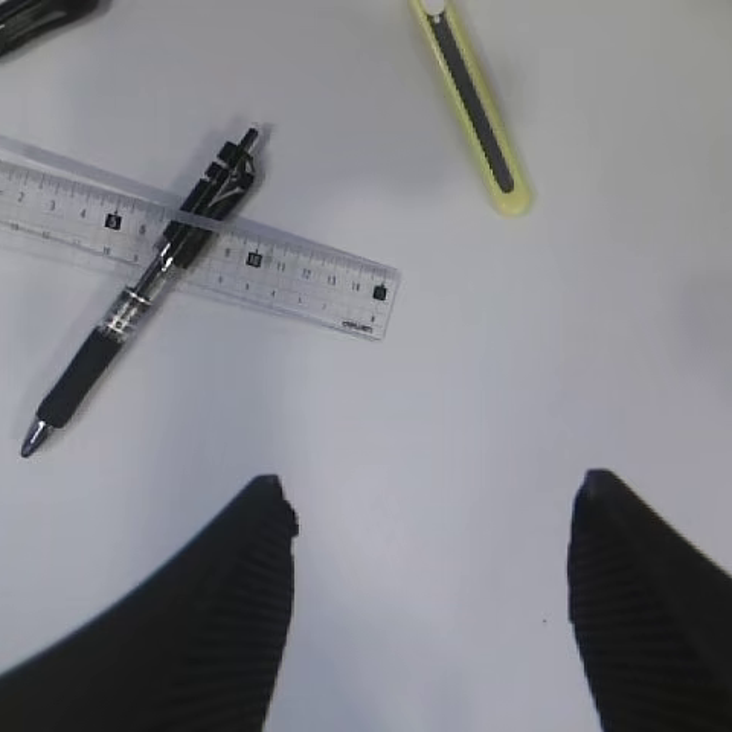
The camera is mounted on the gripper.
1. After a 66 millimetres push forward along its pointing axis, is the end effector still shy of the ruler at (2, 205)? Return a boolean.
True
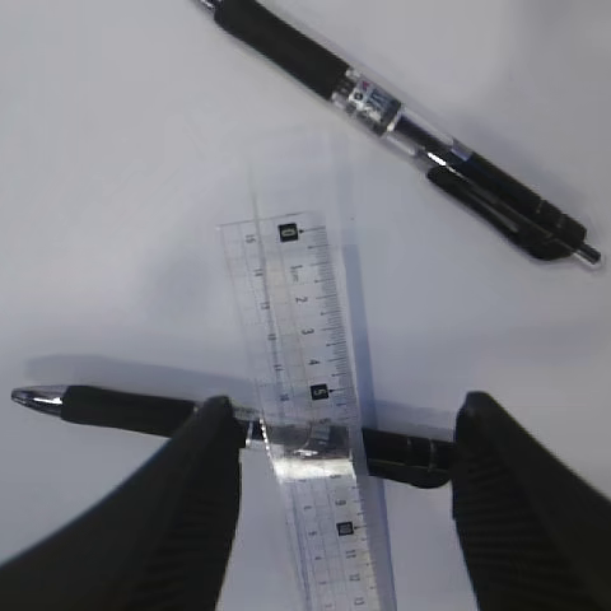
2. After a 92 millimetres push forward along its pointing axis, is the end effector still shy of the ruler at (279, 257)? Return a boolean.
False
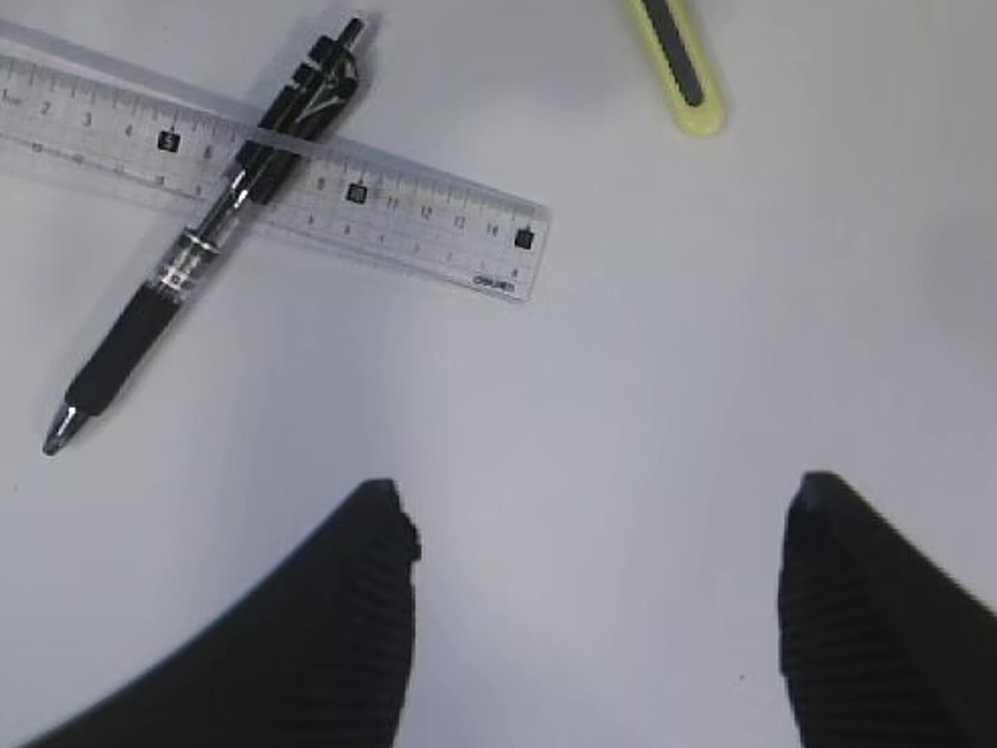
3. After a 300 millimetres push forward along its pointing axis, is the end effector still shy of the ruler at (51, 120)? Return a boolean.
False
